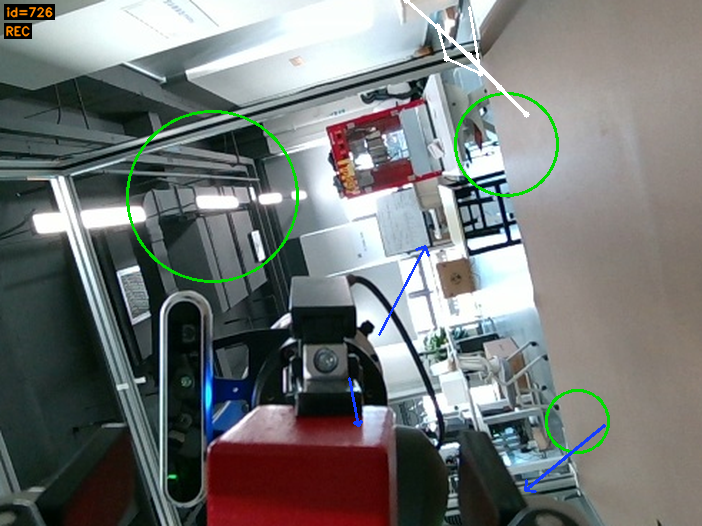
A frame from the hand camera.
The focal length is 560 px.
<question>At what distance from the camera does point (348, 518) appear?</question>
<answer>5.9 inches.</answer>
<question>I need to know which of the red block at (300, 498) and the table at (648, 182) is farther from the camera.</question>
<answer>The table.</answer>
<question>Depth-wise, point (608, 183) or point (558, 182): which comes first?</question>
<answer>Point (608, 183).</answer>
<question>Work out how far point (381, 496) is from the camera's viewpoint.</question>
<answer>5.8 inches.</answer>
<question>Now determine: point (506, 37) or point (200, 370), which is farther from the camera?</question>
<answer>Point (506, 37).</answer>
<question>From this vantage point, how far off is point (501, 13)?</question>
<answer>43.0 inches.</answer>
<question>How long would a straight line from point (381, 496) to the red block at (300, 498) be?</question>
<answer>0.8 inches.</answer>
